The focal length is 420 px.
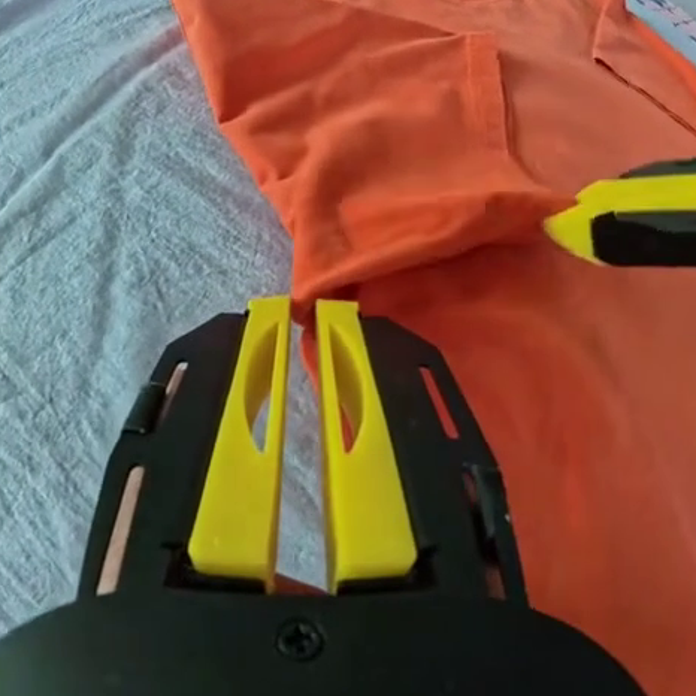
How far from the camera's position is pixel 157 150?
0.224m

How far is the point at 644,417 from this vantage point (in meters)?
0.210

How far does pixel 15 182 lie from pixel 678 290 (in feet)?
1.494

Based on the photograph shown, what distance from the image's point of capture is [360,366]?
9.8 centimetres

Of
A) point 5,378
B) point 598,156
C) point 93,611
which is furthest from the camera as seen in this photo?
point 598,156

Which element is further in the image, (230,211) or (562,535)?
(230,211)

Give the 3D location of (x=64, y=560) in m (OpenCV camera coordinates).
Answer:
(-0.124, 0.100, 0.150)

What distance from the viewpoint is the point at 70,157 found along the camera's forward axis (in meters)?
0.211

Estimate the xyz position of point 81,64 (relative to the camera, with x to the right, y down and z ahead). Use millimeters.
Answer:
(-205, -219, 238)

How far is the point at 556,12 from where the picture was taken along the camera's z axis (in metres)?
0.364

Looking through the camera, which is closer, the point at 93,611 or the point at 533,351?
the point at 93,611

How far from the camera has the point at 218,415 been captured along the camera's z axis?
0.272 feet

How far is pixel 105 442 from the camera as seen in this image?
17.1 centimetres

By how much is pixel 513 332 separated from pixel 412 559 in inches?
6.38

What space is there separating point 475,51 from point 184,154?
23.7 centimetres

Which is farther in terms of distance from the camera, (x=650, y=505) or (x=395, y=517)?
(x=650, y=505)

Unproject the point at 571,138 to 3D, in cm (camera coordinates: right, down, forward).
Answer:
(17.6, -15.5, 27.5)

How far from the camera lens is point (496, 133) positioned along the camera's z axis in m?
0.254

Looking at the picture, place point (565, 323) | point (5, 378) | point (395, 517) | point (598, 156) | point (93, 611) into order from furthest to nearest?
point (598, 156) > point (565, 323) > point (5, 378) > point (395, 517) > point (93, 611)

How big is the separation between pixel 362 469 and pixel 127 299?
0.168 metres

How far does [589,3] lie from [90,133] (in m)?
0.618

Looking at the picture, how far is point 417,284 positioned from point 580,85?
28.4 cm

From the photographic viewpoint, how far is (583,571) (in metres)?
0.178
